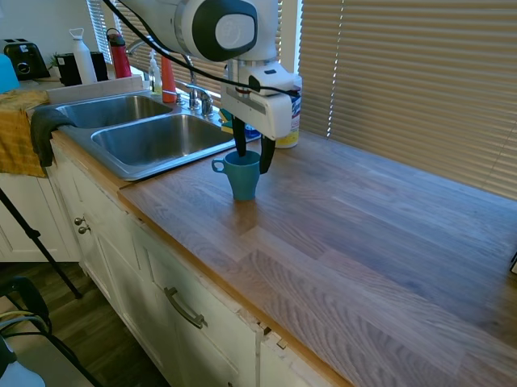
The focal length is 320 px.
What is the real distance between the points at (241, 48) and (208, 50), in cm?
5.0
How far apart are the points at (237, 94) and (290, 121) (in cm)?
13.2
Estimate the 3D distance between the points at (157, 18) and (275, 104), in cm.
22.0
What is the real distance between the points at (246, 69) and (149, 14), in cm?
16.6
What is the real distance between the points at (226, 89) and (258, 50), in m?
0.14
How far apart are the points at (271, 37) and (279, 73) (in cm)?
5.8
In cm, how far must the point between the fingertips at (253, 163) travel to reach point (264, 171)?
4.9
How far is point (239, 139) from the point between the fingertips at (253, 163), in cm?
5.8
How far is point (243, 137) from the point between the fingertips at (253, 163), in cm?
5.9
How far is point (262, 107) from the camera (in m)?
0.55
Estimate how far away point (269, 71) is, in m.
0.52
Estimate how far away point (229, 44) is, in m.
0.45
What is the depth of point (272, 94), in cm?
52.0
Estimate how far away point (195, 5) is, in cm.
41.9
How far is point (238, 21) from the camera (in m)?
0.44
